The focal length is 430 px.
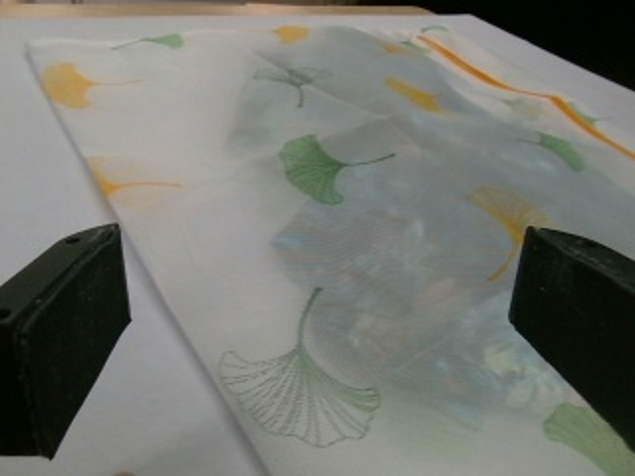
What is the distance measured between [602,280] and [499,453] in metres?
0.110

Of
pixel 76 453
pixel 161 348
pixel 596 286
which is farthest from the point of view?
pixel 161 348

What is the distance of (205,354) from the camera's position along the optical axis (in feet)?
0.493

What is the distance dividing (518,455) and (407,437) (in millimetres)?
43

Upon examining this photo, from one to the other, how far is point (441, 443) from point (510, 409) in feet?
0.118

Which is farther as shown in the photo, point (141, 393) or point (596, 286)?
point (141, 393)

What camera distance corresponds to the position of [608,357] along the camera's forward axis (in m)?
0.077

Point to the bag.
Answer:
(372, 229)

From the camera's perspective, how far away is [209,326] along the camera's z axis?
0.158 meters

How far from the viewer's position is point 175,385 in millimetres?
141

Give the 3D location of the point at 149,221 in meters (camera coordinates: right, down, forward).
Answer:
(-0.077, -0.008, 0.190)

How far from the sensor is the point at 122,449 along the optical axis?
12.2cm

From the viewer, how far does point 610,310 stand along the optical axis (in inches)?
3.03

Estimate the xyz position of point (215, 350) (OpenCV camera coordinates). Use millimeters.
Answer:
(-37, 40, 152)

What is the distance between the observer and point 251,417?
139mm

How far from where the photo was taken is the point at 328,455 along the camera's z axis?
5.54 inches

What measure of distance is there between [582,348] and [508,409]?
10.6 cm

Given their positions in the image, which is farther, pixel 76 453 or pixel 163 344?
pixel 163 344
